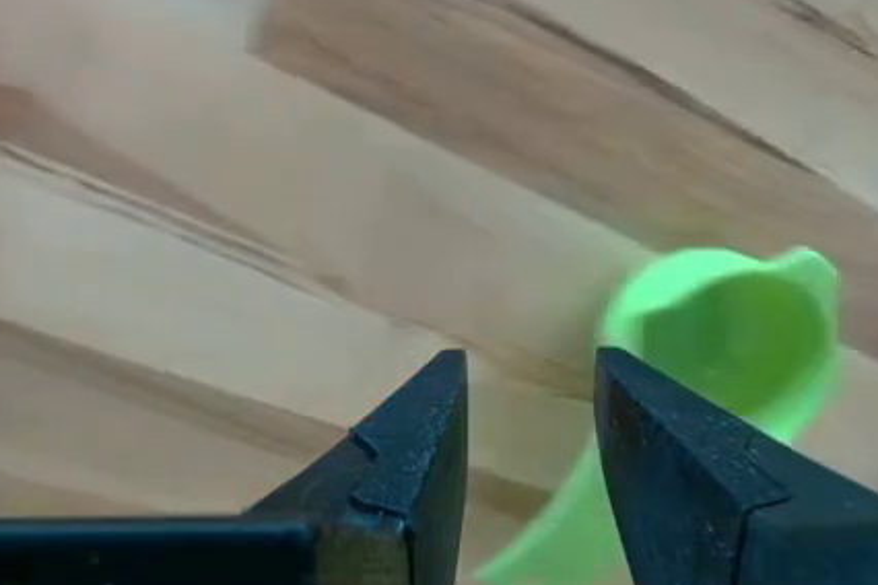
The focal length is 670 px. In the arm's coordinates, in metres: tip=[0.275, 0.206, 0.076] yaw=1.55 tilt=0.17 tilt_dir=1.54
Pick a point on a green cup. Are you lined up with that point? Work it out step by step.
Green cup: pixel (720, 314)
Going straight down, the gripper lands at: (459, 222)
Offset right in the image ≈ 0.074 m
Offset up in the image ≈ -0.025 m
Image right, in the arm's axes = (cos(yaw), sin(yaw)) = (cos(1.55), sin(1.55)) = (0.021, 1.000)
Image up, in the arm's axes = (-sin(yaw), cos(yaw)) = (-1.000, 0.021)
Move = offset right · image right + offset up · image up = 0.074 · (0.021, 1.000) + (-0.025) · (-1.000, 0.021) = (0.027, 0.073) m
Goal = tip + move = (0.275, 0.206) + (0.027, 0.073) = (0.302, 0.279) m
Length of the move = √(0.027² + 0.073²) = 0.078 m
Lined up (within 0.02 m)? 0.078 ≥ 0.02, so no
